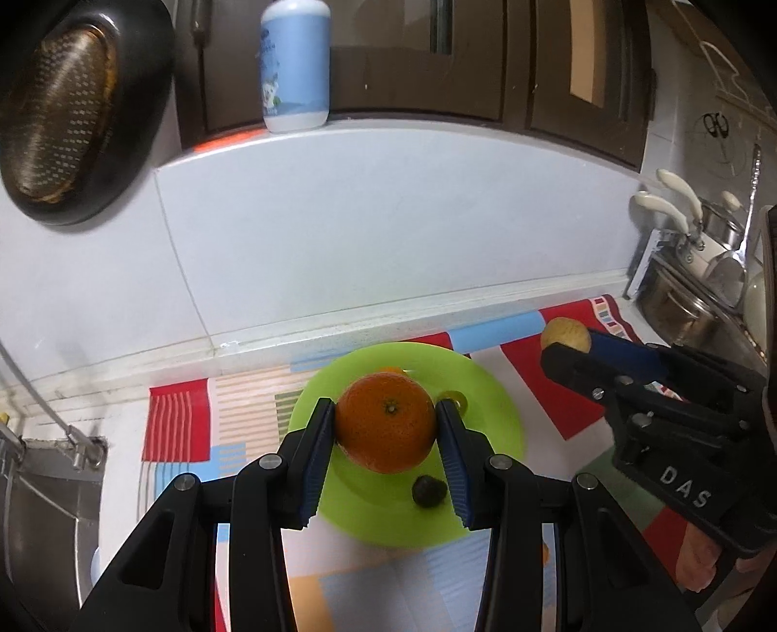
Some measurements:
[request] Suppose you skip the dark fruit at (x=430, y=490) except when it is nearer the camera than the large orange at (x=384, y=415). Do you skip the dark fruit at (x=430, y=490)? Answer in JSON.
[reply] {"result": "yes"}
[request] With one ping from a sonar on the camera, would it pick up the echo off the dark fruit at (x=430, y=490) before the one off the large orange at (x=384, y=415)? Answer in JSON.
[reply] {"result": "no"}
